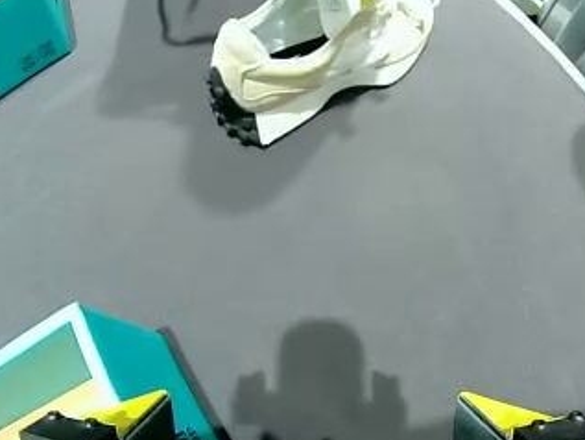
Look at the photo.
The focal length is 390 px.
| the point at (508, 254) or the point at (393, 426) in front | the point at (393, 426) |
| further back: the point at (69, 202) or the point at (133, 65) | the point at (133, 65) |
| the point at (28, 146) z distance from camera | 38.1 cm |
